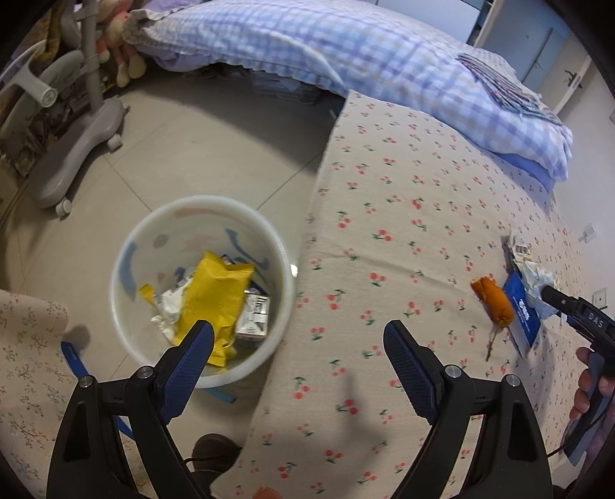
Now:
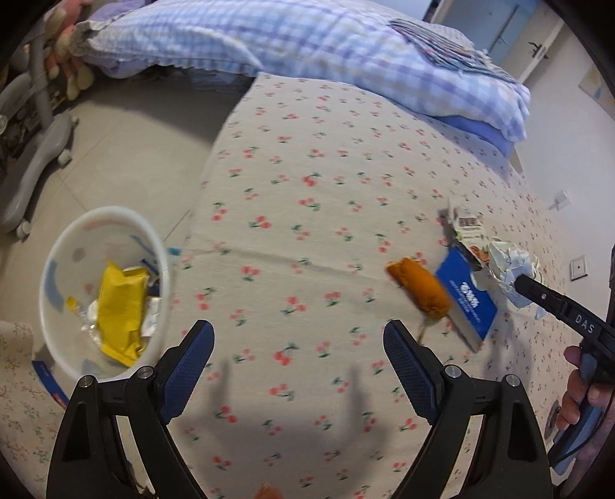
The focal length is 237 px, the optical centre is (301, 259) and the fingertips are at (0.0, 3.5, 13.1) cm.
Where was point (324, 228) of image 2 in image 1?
[430, 246]
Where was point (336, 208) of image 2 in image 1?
[437, 230]
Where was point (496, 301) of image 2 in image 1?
[539, 316]
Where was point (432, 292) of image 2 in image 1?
[502, 305]
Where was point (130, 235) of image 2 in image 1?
[226, 229]
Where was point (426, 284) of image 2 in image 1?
[499, 299]
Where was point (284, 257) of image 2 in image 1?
[405, 268]
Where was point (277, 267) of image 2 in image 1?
[399, 276]
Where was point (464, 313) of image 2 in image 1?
[521, 323]
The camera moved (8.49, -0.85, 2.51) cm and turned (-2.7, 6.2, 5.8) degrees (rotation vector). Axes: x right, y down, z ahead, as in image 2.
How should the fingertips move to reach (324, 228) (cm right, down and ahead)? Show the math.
In image 1: (430, 246)
Lens distortion: too large to triangulate
Estimated depth: about 20.0 cm
Right of the camera = (x - centre x) * depth / focal length = (324 - 301) * 20.0 / 237 = 1.9 cm
Down from the camera = (y - centre y) * depth / focal length = (228 - 259) * 20.0 / 237 = -2.6 cm
Offset = (right, down, depth) - fingertips = (1.9, -2.6, 20.0) - (0.0, 3.5, 13.1) = (1.9, -6.1, 6.9) cm
If I closed now, would that point be between the fingertips? no
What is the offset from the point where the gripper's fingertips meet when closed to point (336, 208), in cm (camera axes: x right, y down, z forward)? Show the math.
In image 1: (437, 230)
Lens distortion: too large to triangulate
Estimated depth: about 20.9 cm
Right of the camera: about 3.2 cm
Down from the camera: about -4.6 cm
Offset = (right, down, depth) - fingertips = (3.2, -4.6, 20.9) - (0.0, 3.5, 13.1) = (3.2, -8.1, 7.8) cm
If I closed now, would that point be between the fingertips? no
